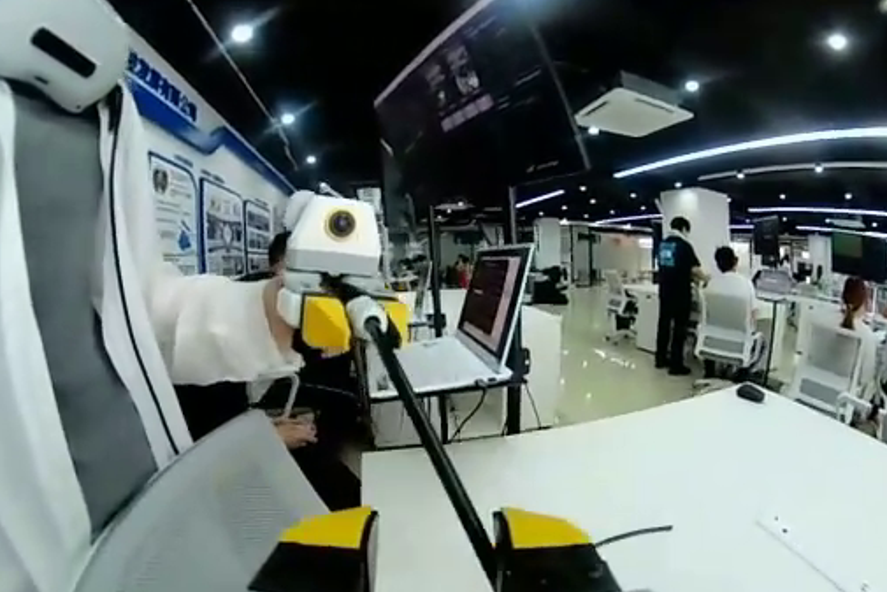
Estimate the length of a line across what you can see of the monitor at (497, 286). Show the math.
True span ~ 23.4 cm
Edge pixels: (479, 352), (508, 247)
Span in the image = sqrt((508 - 479)**2 + (352 - 247)**2) = 109 px
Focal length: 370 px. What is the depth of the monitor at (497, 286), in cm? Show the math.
Distance from the camera = focal length * true span / span in the image = 370 * 23.4 / 109 = 79.4 cm
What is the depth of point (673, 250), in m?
3.057
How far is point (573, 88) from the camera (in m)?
2.604
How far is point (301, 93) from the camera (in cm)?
267.1
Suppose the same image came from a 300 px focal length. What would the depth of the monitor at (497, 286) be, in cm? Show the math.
Distance from the camera = focal length * true span / span in the image = 300 * 23.4 / 109 = 64.4 cm
